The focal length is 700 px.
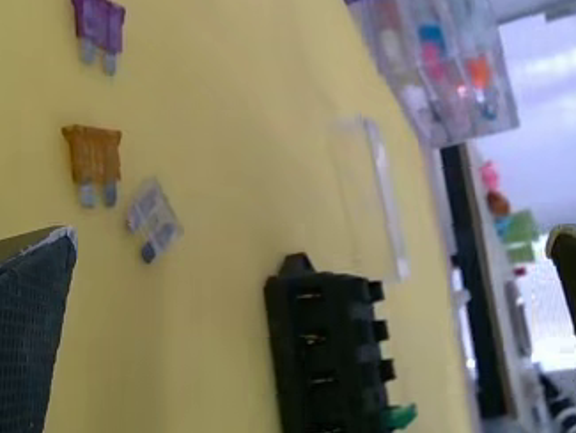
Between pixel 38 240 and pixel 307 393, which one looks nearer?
pixel 38 240

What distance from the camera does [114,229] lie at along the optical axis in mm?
171

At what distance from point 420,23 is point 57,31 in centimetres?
58.5

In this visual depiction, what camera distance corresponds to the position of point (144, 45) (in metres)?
0.21

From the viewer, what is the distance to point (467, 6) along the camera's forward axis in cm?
69.2

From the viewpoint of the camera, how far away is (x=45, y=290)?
0.09m

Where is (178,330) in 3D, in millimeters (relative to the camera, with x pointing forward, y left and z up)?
(192, 30, -31)

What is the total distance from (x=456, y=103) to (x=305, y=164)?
1.686ft

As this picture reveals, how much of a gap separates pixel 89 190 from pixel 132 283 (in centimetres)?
2.6

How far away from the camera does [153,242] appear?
188 millimetres

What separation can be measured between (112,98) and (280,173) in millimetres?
130

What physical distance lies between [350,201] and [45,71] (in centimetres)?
26.1

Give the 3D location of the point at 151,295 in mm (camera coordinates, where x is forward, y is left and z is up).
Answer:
(181, 36, -21)

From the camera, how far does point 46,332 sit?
88 mm

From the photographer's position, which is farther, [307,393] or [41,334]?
[307,393]

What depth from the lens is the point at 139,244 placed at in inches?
7.10

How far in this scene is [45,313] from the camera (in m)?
0.09

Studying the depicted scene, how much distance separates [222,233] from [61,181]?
8.7 cm

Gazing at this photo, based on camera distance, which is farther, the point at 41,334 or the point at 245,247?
the point at 245,247

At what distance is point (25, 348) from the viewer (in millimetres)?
80

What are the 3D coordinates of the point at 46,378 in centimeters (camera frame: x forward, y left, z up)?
(8.8, 3.1, -2.1)
